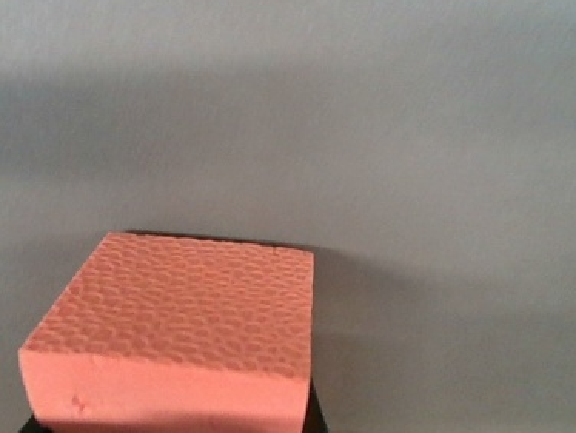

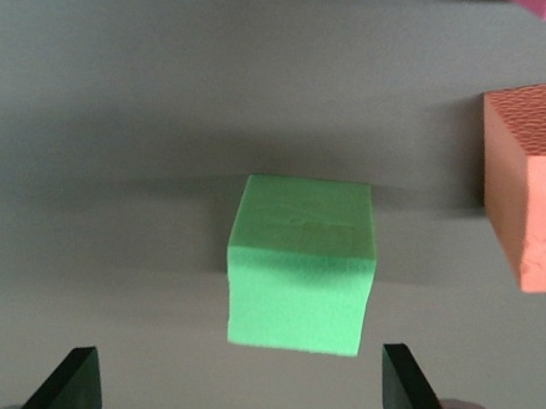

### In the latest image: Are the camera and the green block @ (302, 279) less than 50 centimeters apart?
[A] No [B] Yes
[B]

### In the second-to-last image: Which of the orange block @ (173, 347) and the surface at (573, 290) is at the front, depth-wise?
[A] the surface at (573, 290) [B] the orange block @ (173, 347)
[B]

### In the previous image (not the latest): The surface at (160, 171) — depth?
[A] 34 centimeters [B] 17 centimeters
[B]

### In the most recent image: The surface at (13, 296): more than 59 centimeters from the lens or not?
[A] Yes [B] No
[B]

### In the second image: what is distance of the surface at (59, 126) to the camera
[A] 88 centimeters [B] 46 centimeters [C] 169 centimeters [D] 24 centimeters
[D]

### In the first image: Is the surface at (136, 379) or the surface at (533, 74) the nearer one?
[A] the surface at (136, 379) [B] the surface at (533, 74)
[A]

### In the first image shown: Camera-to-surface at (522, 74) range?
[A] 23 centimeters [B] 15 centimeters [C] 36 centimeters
[B]

